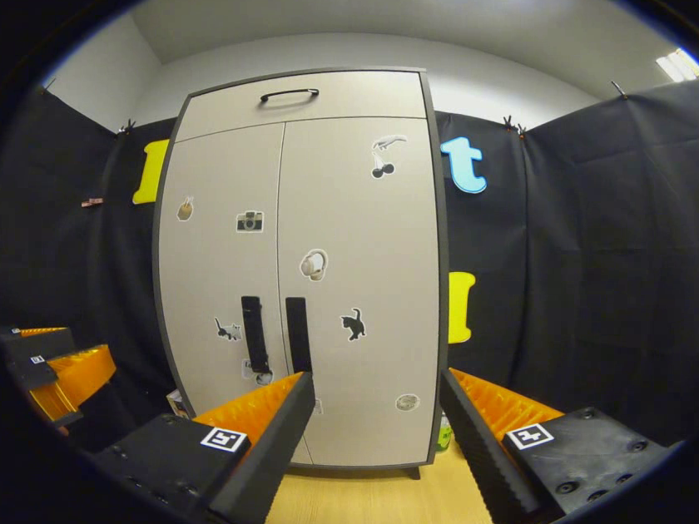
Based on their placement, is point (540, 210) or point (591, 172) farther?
point (540, 210)

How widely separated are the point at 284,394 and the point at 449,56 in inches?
76.22

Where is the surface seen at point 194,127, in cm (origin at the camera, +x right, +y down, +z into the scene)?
(-37.2, -34.5, 47.0)

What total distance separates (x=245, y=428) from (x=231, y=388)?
1.776 ft

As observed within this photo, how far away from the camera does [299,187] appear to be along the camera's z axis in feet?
1.54

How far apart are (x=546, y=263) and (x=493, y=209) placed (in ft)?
1.17

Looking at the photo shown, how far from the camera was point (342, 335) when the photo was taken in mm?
462

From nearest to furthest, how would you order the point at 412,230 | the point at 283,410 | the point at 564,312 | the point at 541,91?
the point at 283,410 < the point at 412,230 < the point at 564,312 < the point at 541,91

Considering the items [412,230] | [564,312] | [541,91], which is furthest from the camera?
[541,91]

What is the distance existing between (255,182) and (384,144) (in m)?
0.27

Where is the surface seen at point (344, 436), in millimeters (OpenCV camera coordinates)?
(-24, 434, 471)

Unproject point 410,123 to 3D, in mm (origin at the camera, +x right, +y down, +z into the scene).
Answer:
(111, -301, 438)

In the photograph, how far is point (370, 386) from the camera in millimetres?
461

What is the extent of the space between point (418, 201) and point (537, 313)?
0.82m

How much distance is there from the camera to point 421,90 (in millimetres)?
431

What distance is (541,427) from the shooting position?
58 millimetres

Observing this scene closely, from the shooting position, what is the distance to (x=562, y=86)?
105.1 centimetres

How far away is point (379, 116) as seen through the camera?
446 millimetres

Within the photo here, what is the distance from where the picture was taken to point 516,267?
982mm

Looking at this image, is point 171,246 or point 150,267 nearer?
point 171,246

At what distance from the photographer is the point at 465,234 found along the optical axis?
1041mm

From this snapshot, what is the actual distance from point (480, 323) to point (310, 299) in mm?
891

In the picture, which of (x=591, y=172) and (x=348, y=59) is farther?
(x=348, y=59)
